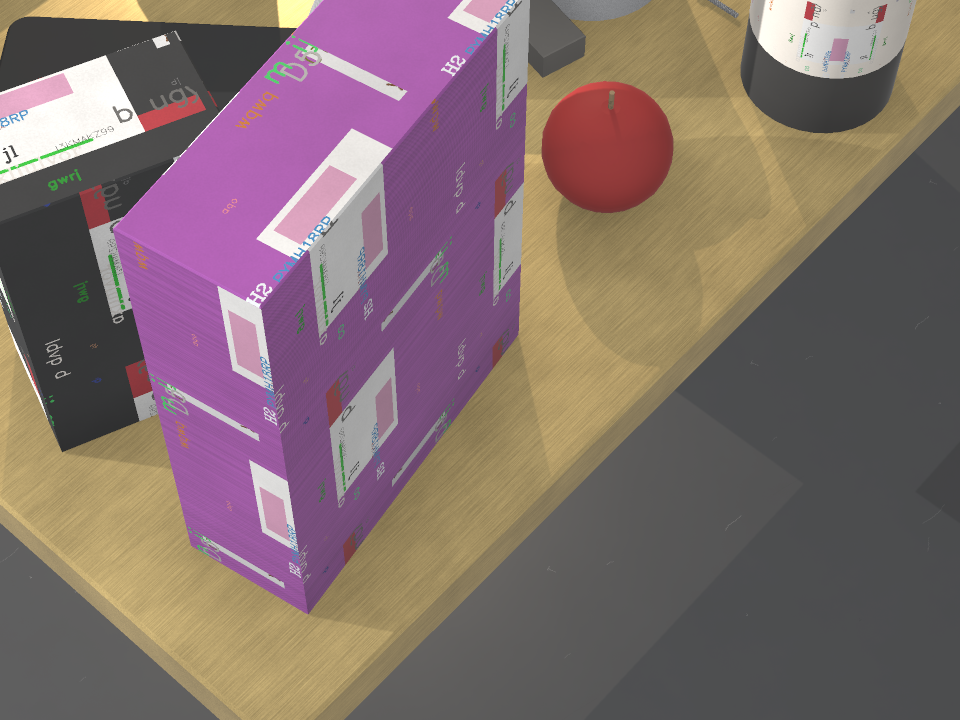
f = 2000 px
Relative to the camera, the box at (333,276) sits at a depth of 0.687 m.
The camera sees the spot at (143,399) at a depth of 0.871 m.
The block at (552,38) and the box at (333,276) sit about 0.340 m from each other.
The range from the camera to the block at (552,38) is 0.988 m.
The camera sees the spot at (210,373) at a depth of 0.706 m.
Looking through the camera, the spot at (626,69) is about 0.998 m away.
